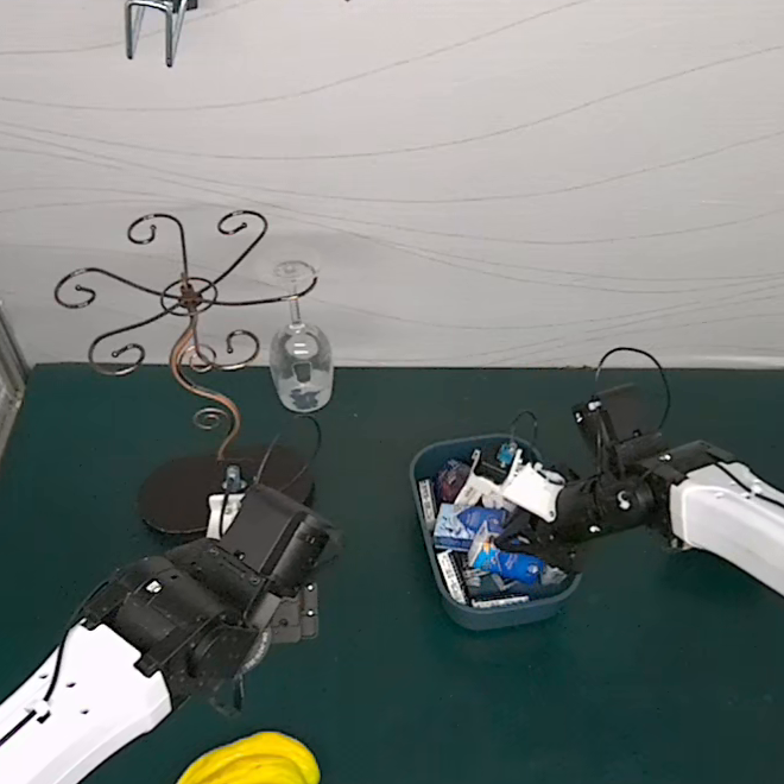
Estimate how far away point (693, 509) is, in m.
0.67
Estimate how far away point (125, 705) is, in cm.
48.2
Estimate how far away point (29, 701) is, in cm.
46.9
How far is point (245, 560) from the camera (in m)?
0.57
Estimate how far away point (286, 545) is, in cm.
58.4
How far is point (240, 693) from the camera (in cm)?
66.5
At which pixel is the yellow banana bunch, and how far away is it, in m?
(264, 766), 0.822 m
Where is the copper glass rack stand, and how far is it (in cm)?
(195, 298), 86.7 cm
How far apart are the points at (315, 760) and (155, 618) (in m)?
0.40
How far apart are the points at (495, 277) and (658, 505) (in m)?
0.55
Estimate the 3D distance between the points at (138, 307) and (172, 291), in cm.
3.7
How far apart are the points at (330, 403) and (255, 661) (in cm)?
43.7
